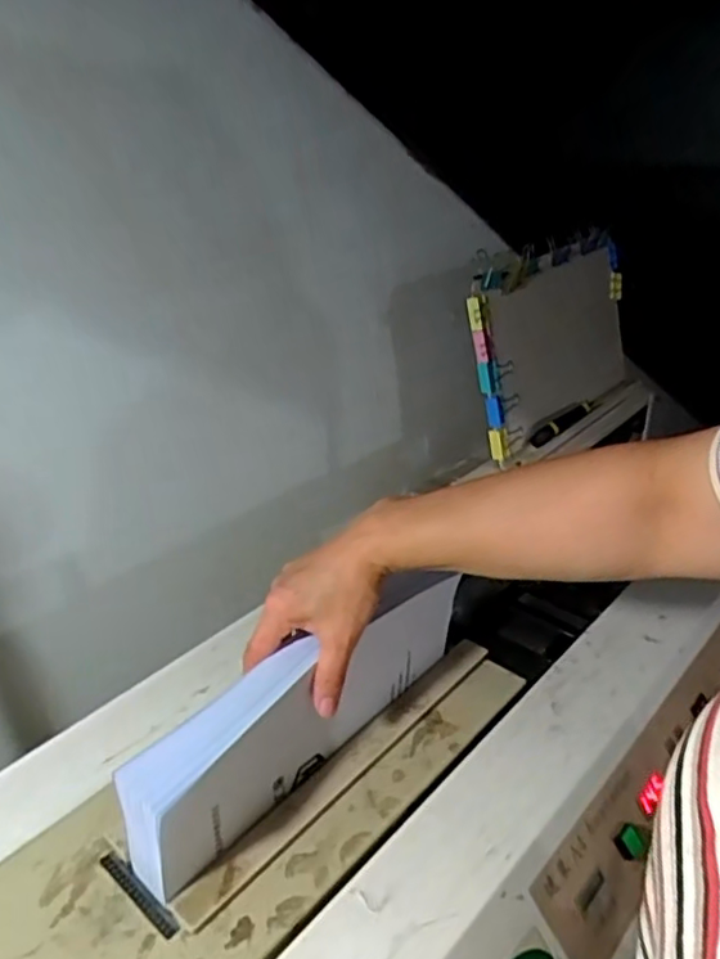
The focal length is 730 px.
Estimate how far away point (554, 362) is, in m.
1.045
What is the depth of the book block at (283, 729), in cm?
53.7
